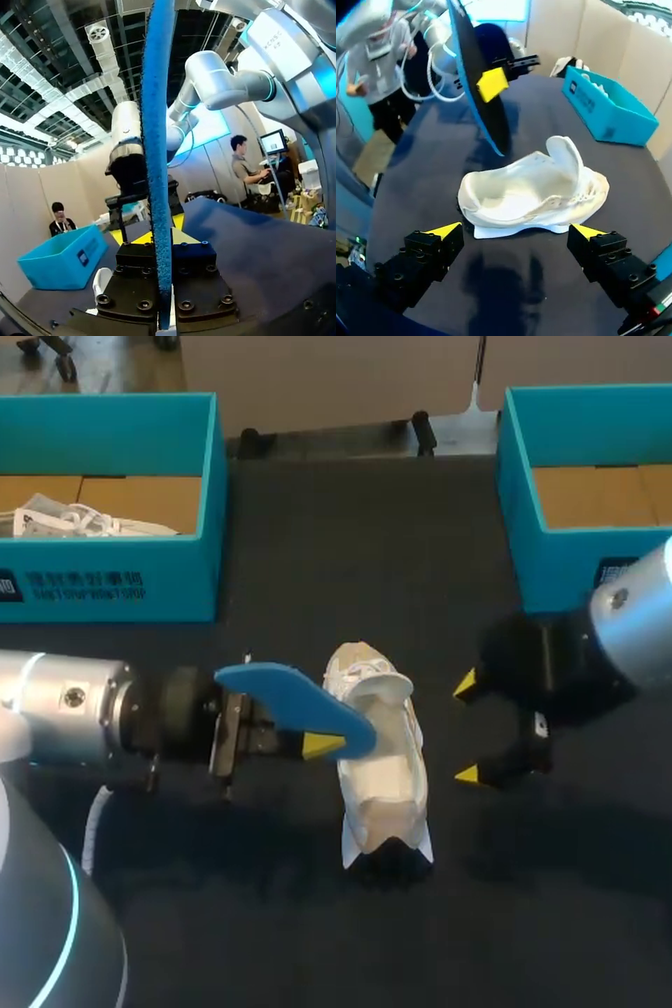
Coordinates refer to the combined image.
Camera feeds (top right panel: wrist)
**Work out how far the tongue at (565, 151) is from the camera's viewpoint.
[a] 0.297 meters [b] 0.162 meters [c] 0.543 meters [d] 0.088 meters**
[b]

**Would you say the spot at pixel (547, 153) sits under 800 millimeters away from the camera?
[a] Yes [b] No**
[a]

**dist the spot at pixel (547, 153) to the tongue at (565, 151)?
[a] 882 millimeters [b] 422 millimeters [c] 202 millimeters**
[c]

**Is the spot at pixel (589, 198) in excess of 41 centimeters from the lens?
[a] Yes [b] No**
[b]

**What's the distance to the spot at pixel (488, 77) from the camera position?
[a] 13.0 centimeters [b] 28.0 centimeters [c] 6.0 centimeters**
[a]

